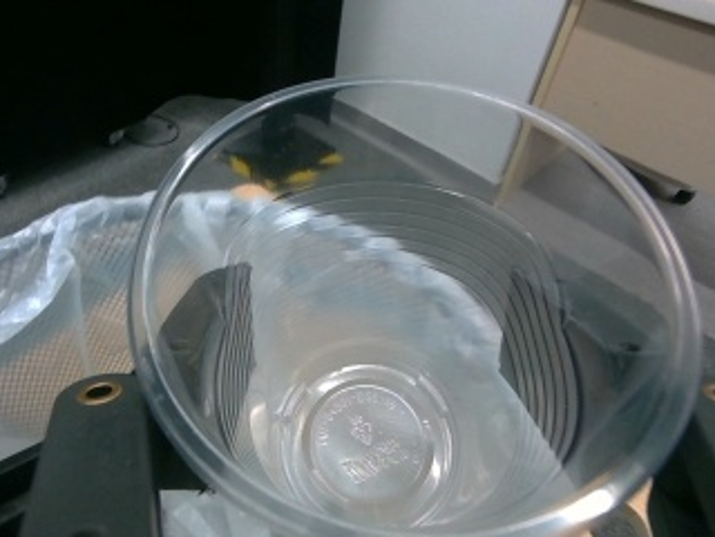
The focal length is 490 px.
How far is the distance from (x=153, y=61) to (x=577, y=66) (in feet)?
4.515

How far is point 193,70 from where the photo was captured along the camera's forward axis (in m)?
1.826

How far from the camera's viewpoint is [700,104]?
46.61 inches

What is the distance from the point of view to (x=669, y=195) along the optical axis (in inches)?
71.60

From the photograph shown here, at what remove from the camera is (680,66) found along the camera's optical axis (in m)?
1.174

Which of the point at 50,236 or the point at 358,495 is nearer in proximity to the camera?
the point at 358,495

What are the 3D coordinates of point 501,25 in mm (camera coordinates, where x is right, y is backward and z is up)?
(405, -1381, 684)

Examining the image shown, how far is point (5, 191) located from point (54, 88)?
37.2 cm

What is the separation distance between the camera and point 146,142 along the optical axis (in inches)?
70.27

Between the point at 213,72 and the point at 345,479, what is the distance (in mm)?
2026

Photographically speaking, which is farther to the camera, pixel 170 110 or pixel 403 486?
pixel 170 110

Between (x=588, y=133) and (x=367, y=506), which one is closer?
(x=367, y=506)

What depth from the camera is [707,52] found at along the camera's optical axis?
1.128 metres

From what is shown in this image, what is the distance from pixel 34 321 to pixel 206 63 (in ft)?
6.214

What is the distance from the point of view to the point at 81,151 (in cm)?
171.5

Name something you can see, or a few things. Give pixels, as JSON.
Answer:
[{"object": "clear plastic cup", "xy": [412, 325]}]

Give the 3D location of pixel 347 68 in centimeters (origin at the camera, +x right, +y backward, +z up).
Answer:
(-4.0, -184.1, 76.0)

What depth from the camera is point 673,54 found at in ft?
3.842
